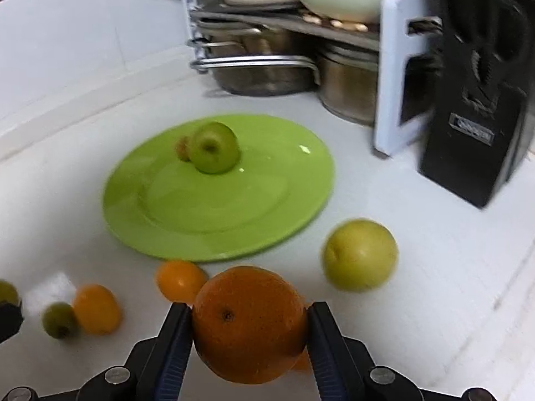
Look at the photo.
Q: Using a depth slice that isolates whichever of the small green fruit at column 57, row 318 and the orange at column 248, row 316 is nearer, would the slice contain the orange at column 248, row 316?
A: yes
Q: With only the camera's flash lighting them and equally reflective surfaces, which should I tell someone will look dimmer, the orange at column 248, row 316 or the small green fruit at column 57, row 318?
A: the small green fruit
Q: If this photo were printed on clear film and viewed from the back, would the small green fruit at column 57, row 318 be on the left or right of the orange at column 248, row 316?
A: right
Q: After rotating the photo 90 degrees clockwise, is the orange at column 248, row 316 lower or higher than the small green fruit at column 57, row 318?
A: lower
